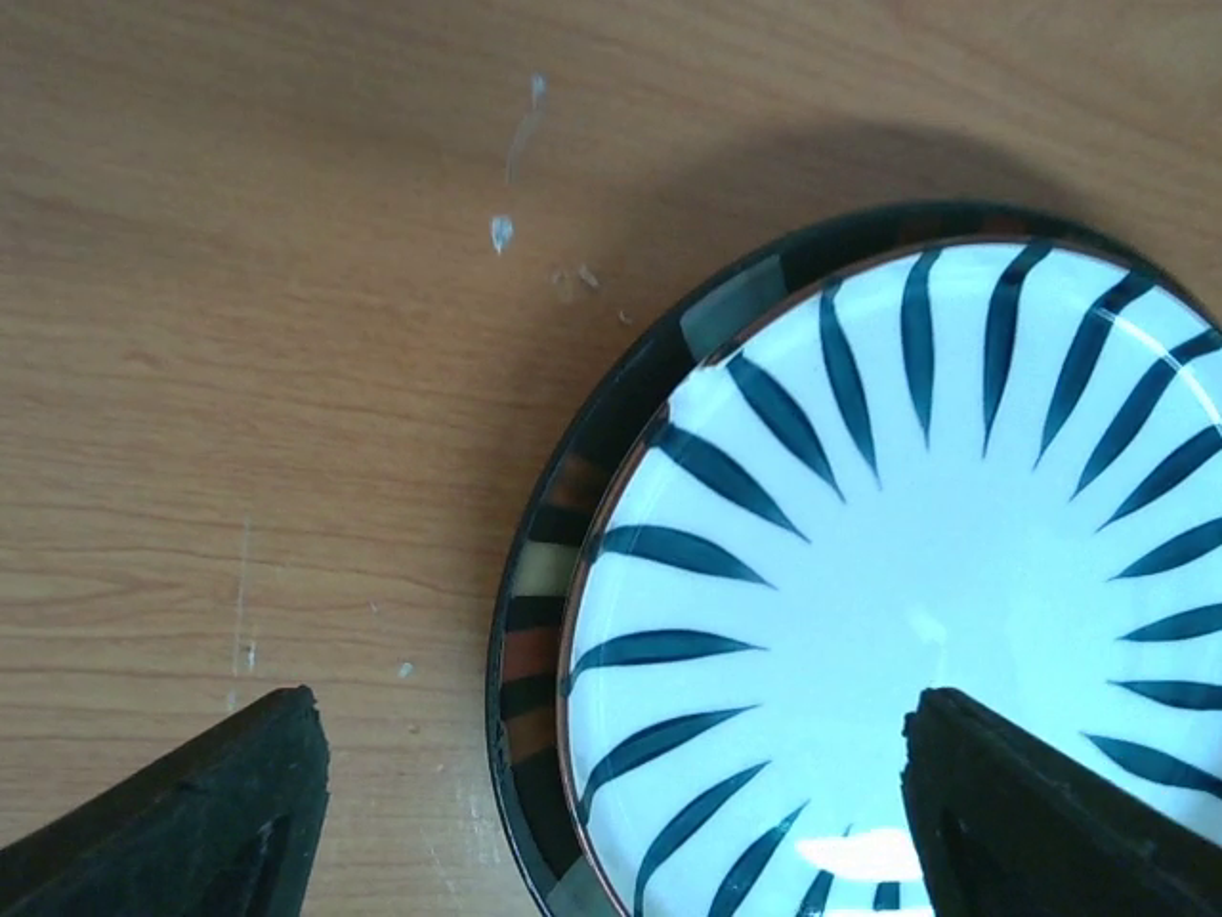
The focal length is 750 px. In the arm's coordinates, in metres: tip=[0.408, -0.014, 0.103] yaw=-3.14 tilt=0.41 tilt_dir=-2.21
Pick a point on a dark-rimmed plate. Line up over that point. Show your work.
Dark-rimmed plate: at (537, 574)
Going straight down, the gripper lands at: (538, 592)
Offset right in the image ≈ 0.000 m
Offset up in the image ≈ 0.004 m
Image right, in the arm's axes = (cos(yaw), sin(yaw)) = (cos(-3.14), sin(-3.14)) = (-1.000, -0.002)
Image up, in the arm's axes = (-sin(yaw), cos(yaw)) = (0.002, -1.000)
Move = offset right × image right + offset up × image up = 0.000 × (-1.000, -0.002) + 0.004 × (0.002, -1.000) = (0.000, -0.004) m
New position = tip + move = (0.408, -0.014) + (0.000, -0.004) = (0.408, -0.018) m
Length of the move = √(0.000² + (-0.004)²) = 0.004 m
Lined up to begin with (within 0.02 m)? 0.004 < 0.02, so yes
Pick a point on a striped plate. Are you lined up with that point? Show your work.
Striped plate: at (898, 574)
Going straight down, the gripper lands at: (538, 592)
Offset right in the image ≈ 0.091 m
Offset up in the image ≈ -0.003 m
Image right, in the arm's axes = (cos(yaw), sin(yaw)) = (cos(-3.14), sin(-3.14)) = (-1.000, -0.002)
Image up, in the arm's axes = (-sin(yaw), cos(yaw)) = (0.002, -1.000)
Move = offset right × image right + offset up × image up = 0.091 × (-1.000, -0.002) + (-0.003) × (0.002, -1.000) = (-0.091, 0.003) m
New position = tip + move = (0.408, -0.014) + (-0.091, 0.003) = (0.317, -0.011) m
Length of the move = √((-0.091)² + 0.003²) = 0.091 m
Lined up (within 0.02 m)? 0.091 ≥ 0.02, so no
